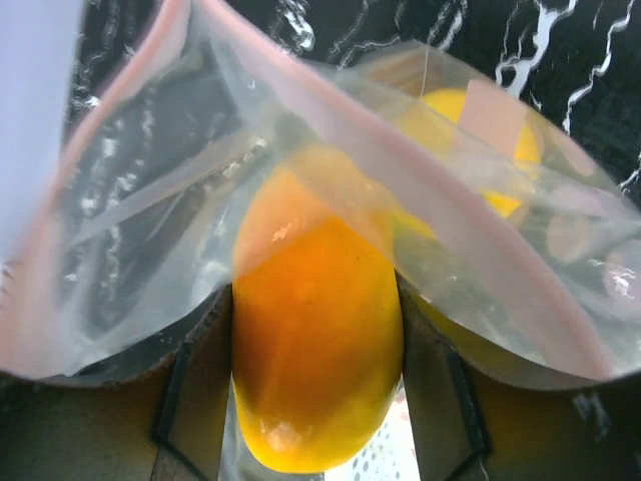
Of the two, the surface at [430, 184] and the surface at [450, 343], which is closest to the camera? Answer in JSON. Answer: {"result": "surface at [450, 343]"}
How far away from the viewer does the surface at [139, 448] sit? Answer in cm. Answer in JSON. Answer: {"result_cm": 6.4}
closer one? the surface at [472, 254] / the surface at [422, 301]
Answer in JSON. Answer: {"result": "surface at [422, 301]"}
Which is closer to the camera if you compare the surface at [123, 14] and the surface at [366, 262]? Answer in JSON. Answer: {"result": "surface at [366, 262]"}
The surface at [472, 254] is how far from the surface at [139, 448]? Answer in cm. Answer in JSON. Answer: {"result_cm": 17.2}
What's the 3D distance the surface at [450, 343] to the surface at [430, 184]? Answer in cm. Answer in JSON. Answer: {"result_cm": 11.6}
